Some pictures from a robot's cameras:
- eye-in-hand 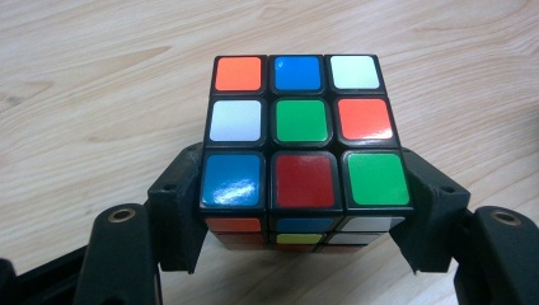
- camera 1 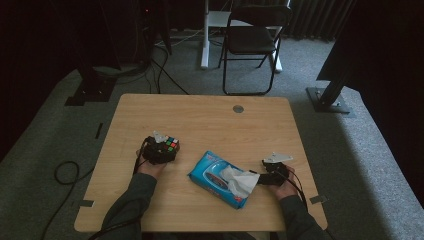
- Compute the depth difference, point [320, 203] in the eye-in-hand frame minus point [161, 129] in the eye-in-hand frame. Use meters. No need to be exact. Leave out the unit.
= -0.08
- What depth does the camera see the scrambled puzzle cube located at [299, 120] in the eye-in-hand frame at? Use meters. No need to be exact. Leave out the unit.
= 0.08
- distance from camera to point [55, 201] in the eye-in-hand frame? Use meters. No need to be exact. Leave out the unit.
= 0.13
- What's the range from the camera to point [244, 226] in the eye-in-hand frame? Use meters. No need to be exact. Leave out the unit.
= 0.08
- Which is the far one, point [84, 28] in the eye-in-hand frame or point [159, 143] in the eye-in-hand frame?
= point [84, 28] in the eye-in-hand frame
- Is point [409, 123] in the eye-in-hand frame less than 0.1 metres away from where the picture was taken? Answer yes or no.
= no
